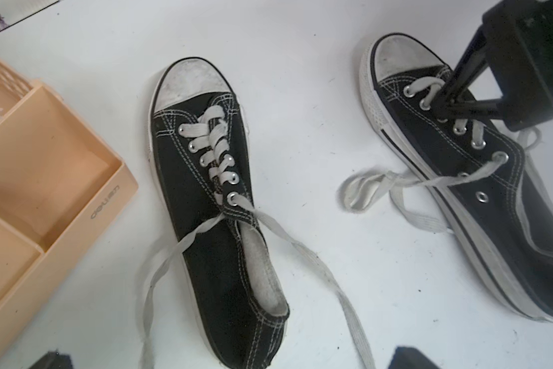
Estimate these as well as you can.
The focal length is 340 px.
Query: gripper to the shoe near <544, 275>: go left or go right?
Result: Right
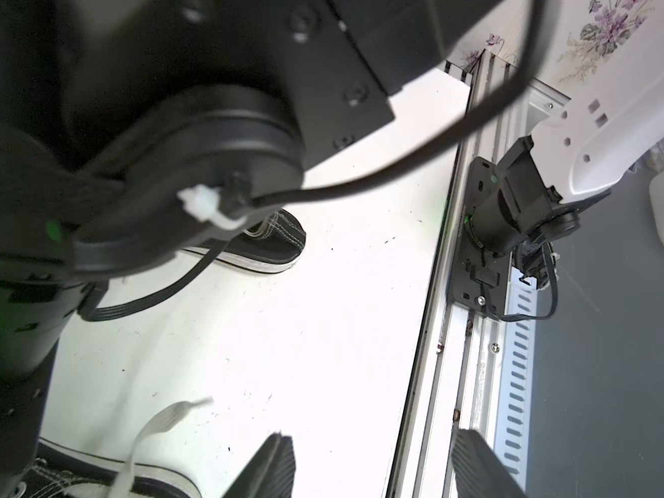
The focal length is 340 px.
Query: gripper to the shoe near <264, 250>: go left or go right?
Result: Left
